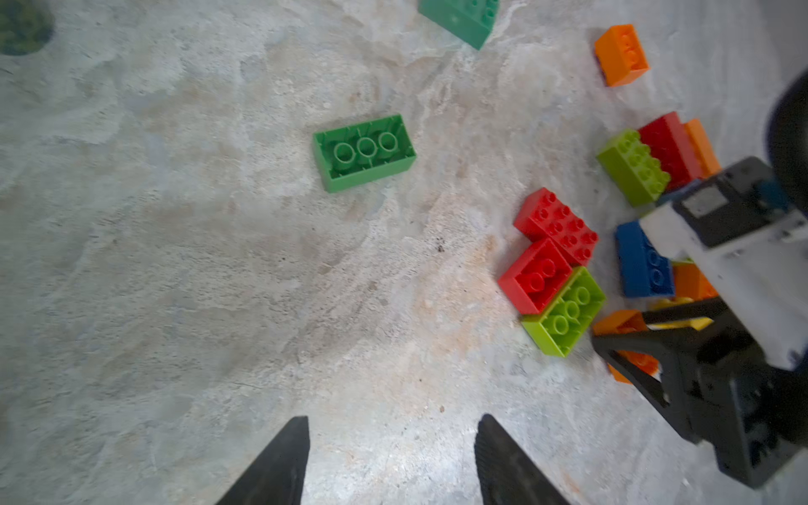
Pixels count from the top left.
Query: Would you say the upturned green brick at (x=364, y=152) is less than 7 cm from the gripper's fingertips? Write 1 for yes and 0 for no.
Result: 0
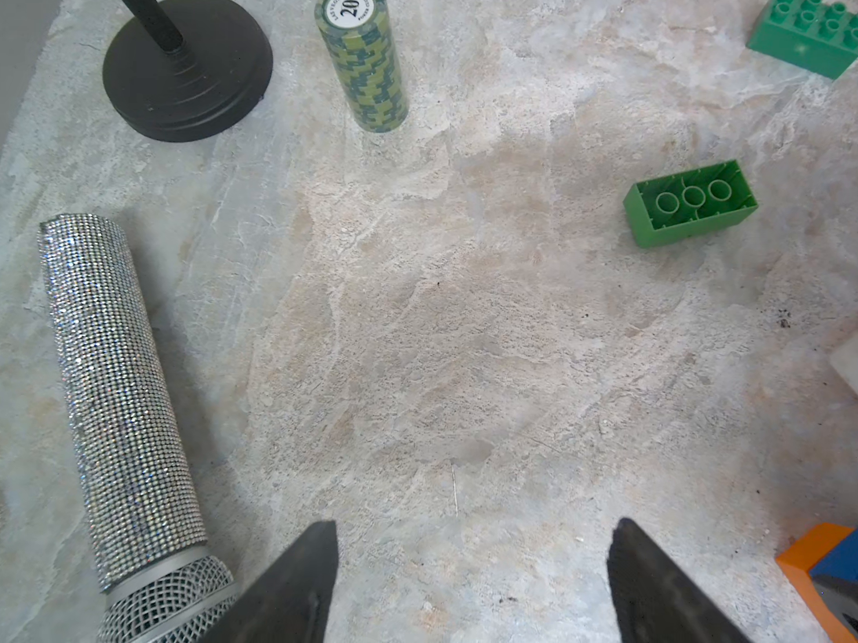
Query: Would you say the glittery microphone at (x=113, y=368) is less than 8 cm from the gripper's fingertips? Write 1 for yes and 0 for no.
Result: 0
